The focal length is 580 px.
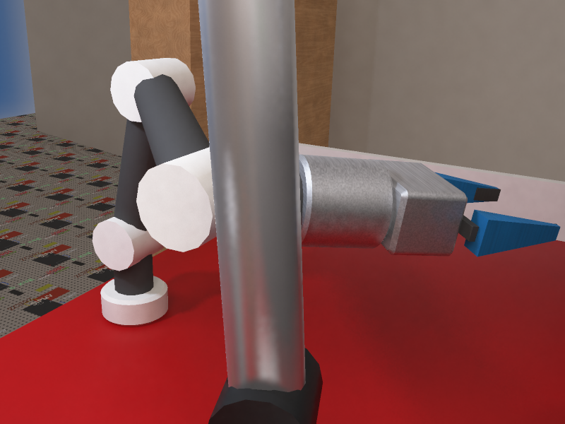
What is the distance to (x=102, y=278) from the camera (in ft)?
7.947

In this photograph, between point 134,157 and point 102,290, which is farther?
point 102,290

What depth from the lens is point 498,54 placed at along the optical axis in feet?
7.899

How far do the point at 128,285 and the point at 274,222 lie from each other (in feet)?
1.458

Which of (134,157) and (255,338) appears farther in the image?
(134,157)

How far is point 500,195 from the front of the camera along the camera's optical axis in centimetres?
105.5

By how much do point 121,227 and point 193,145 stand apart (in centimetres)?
26.1

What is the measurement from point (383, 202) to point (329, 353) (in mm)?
296

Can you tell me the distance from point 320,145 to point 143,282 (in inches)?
56.83

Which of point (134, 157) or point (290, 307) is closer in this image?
point (290, 307)

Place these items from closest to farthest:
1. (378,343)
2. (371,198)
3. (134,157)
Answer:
(371,198), (134,157), (378,343)

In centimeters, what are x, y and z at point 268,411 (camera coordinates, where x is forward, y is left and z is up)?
(33.0, 0.8, -11.3)

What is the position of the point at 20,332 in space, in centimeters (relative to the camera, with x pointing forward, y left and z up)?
(68.7, 30.8, -14.1)

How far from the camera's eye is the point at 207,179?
386mm

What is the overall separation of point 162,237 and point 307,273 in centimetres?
48.2

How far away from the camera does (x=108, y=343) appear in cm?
67.2

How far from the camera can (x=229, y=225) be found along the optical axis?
311 mm

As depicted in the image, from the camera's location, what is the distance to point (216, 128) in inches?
11.70

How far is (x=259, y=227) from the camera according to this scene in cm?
30.6

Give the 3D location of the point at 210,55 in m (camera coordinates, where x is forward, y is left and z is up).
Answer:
(0.286, 0.035, 0.076)

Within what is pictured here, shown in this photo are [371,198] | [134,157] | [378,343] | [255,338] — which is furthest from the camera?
[378,343]

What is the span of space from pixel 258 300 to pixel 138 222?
0.389 metres

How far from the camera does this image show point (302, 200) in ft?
1.377
